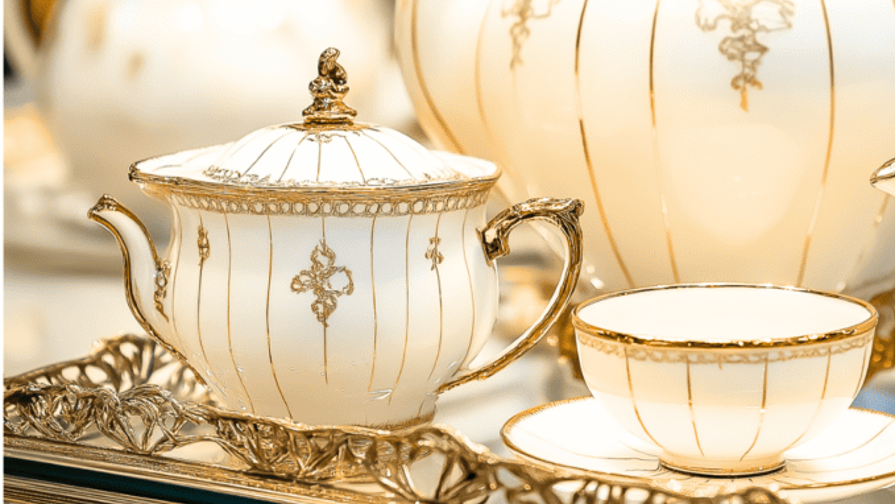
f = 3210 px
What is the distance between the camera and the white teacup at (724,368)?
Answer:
roughly 0.95 m
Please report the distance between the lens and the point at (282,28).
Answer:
roughly 1.31 m
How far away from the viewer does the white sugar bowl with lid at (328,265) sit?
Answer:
roughly 0.99 m
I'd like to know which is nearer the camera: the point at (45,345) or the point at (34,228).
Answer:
the point at (45,345)
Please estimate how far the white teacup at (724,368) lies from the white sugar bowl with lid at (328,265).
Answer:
roughly 0.13 m
